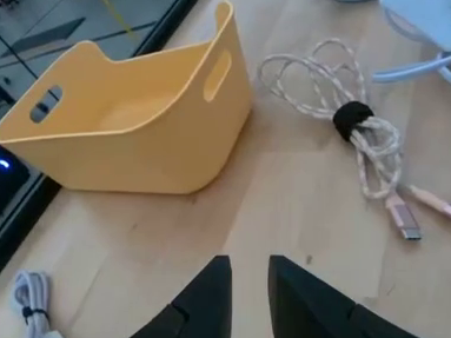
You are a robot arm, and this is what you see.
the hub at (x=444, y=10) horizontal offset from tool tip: 0.134 metres right
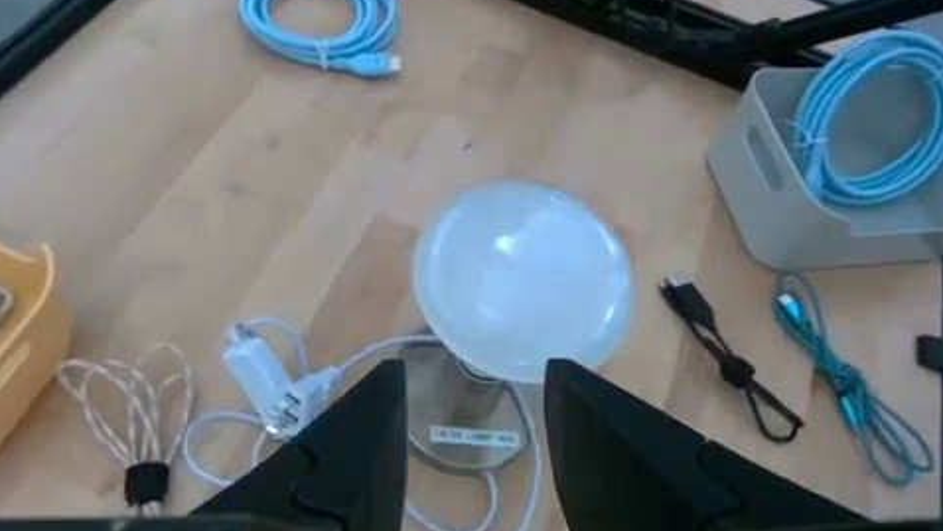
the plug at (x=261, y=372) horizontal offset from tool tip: 0.095 metres left
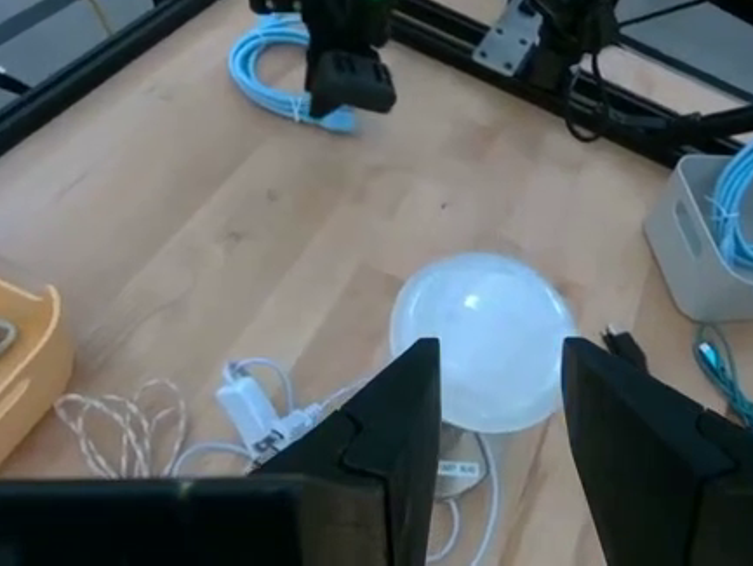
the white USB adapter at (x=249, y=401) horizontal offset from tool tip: 0.131 metres left
